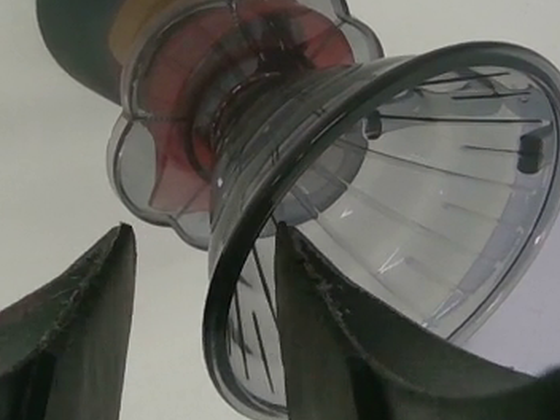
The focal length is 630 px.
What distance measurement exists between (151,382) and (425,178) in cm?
33.0

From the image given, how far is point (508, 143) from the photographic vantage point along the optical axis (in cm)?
16.6

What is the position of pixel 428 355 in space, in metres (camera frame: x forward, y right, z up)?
(0.080, 0.018, -0.018)

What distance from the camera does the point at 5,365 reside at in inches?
2.77

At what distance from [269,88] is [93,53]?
0.396 ft

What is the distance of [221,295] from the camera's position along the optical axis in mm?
124

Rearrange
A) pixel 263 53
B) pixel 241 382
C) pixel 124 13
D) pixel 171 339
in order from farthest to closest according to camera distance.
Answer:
pixel 171 339
pixel 124 13
pixel 263 53
pixel 241 382

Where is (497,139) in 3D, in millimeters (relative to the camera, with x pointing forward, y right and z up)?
(167, 56, 19)

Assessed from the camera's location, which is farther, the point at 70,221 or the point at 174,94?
the point at 70,221

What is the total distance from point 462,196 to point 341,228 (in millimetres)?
36

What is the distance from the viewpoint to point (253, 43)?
170 millimetres

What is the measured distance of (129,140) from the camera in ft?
0.580

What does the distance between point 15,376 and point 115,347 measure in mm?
51

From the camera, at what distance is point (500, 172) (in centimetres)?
17.4

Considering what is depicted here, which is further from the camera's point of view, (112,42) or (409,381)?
(112,42)

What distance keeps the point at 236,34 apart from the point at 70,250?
223mm

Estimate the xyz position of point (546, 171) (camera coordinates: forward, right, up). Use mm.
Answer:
(167, 69, 10)

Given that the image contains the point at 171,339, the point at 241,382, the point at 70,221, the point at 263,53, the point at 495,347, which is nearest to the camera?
the point at 241,382

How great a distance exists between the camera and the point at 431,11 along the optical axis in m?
0.404

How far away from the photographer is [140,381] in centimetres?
44.9

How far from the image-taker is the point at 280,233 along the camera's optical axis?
138 mm

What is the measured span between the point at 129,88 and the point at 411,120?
0.267ft
